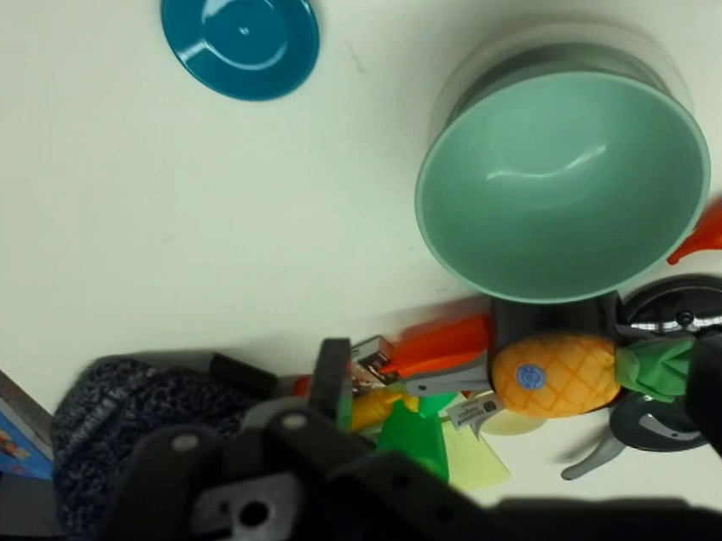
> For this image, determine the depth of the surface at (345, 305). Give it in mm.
~573 millimeters
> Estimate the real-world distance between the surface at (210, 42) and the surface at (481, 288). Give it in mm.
~239 millimeters
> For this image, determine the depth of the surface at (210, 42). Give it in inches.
~16.3 inches
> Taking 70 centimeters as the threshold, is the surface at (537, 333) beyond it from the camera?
no
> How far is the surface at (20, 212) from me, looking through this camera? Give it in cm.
~54.2 centimeters
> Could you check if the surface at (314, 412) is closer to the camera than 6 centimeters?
no
